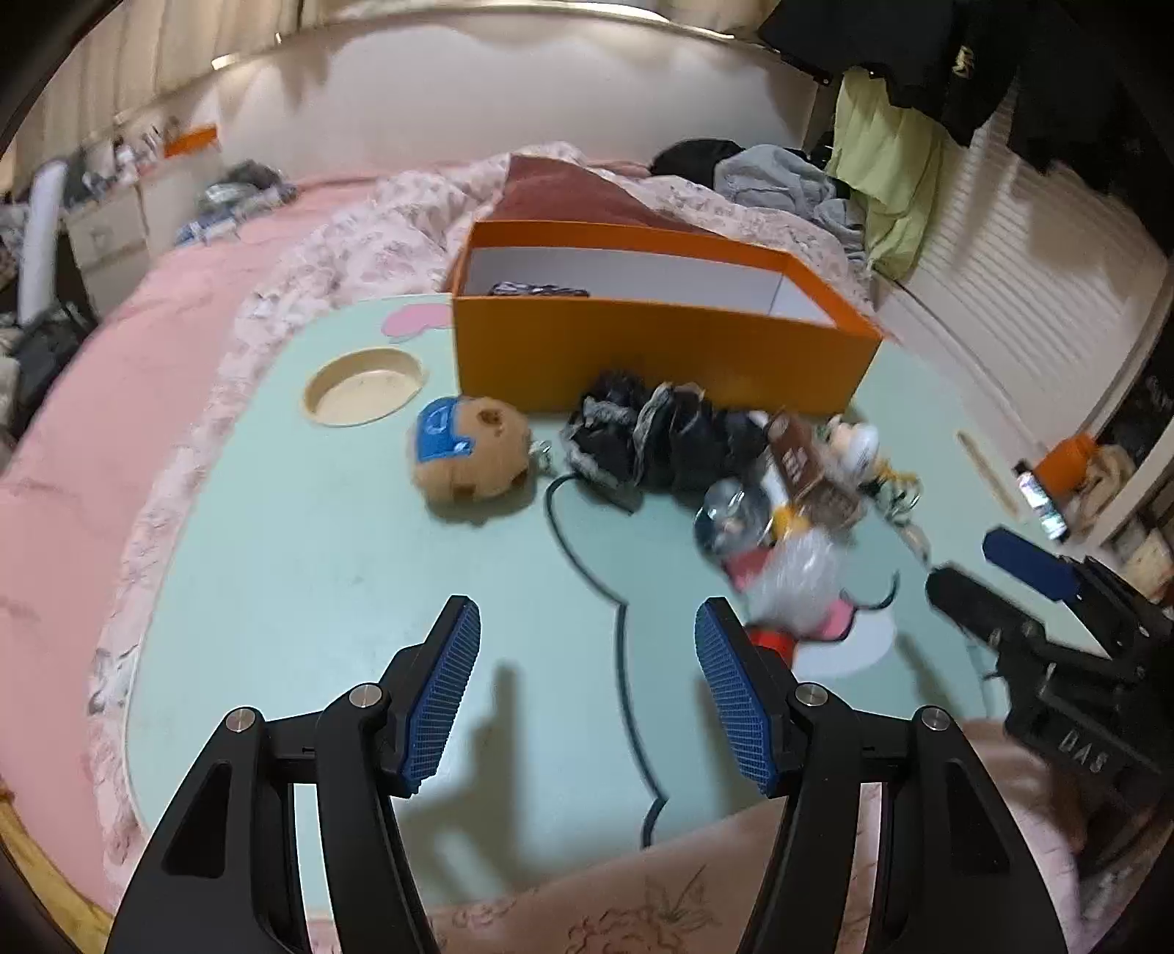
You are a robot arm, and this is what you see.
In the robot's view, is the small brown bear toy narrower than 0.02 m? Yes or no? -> No
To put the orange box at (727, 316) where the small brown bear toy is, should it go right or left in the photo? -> left
